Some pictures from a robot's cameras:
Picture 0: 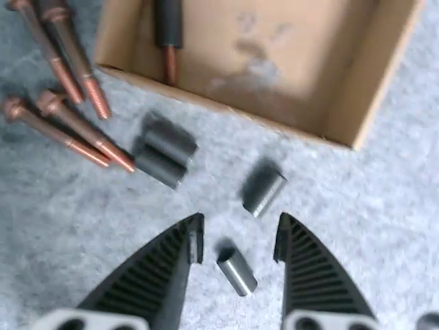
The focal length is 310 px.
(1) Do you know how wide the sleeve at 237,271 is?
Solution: 0.7 inches
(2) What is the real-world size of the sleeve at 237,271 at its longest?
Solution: 1.5 inches
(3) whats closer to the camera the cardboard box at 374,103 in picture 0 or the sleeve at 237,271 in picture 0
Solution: the cardboard box
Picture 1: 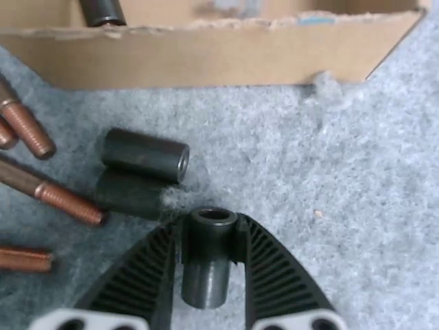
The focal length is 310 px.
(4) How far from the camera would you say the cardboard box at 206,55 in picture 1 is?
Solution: 4.8 inches
